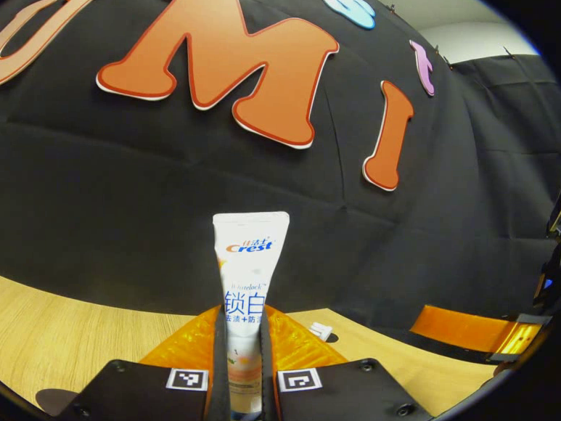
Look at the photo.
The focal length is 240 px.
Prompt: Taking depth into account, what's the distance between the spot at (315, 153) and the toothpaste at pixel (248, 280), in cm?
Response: 36.4 centimetres

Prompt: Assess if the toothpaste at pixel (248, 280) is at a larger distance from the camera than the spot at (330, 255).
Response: No

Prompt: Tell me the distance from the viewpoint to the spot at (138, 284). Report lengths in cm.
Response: 32.6 centimetres

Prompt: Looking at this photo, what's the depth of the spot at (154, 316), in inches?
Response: 14.0 inches

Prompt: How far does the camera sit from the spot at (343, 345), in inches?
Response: 16.5 inches

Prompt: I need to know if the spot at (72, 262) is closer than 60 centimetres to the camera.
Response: Yes

